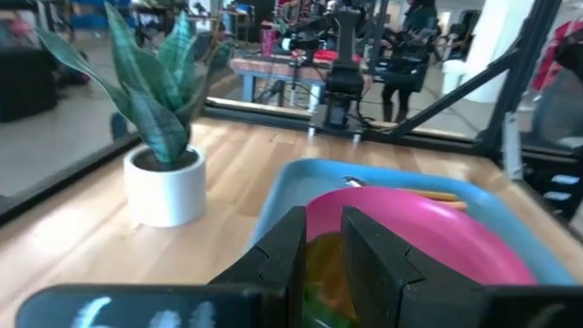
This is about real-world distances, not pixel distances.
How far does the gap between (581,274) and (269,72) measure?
5.377 ft

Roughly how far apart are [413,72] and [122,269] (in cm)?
175.9

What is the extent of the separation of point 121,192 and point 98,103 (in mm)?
3665

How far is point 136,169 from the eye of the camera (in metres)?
0.368

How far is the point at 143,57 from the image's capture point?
0.293 m

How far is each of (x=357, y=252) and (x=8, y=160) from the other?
9.519ft

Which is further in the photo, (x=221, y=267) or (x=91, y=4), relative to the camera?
(x=91, y=4)

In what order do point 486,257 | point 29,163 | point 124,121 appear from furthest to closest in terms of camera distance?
1. point 29,163
2. point 124,121
3. point 486,257

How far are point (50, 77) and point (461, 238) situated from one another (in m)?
3.819

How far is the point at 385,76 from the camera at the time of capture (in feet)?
6.051

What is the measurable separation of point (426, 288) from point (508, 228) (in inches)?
18.86

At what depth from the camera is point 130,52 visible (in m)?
0.282

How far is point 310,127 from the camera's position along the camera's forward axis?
757 mm

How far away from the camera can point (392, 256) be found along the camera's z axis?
0.070m

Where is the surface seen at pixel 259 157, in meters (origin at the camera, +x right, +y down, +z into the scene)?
(-0.062, -0.013, 0.614)

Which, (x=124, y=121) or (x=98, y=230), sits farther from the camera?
(x=124, y=121)

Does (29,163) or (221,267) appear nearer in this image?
(221,267)

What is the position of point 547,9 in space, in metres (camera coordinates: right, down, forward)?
(0.489, -0.296, 0.592)

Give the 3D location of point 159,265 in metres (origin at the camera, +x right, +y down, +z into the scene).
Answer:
(-0.140, 0.108, 0.337)

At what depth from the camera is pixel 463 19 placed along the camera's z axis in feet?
14.529

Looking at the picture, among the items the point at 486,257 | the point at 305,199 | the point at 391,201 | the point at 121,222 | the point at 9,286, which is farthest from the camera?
the point at 305,199

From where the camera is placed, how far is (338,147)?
700 millimetres

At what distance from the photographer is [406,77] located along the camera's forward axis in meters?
1.777
